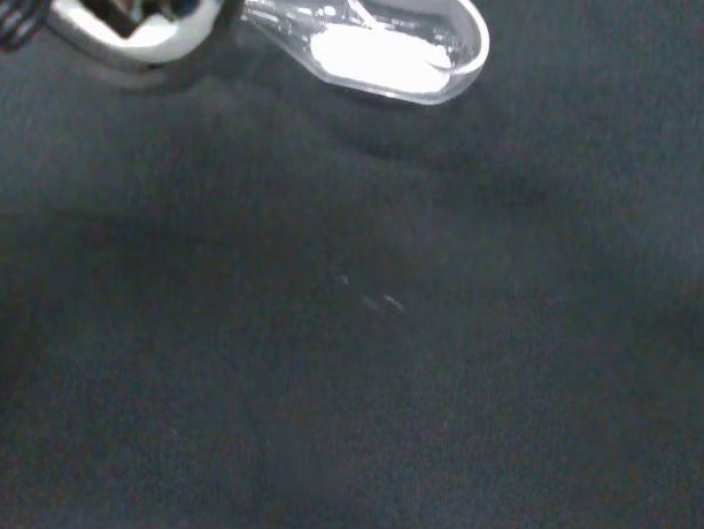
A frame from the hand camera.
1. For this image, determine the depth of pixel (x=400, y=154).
Approximately 204mm.
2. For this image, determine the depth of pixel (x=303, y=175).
Approximately 199mm.
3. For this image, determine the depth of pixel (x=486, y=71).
Approximately 220mm.
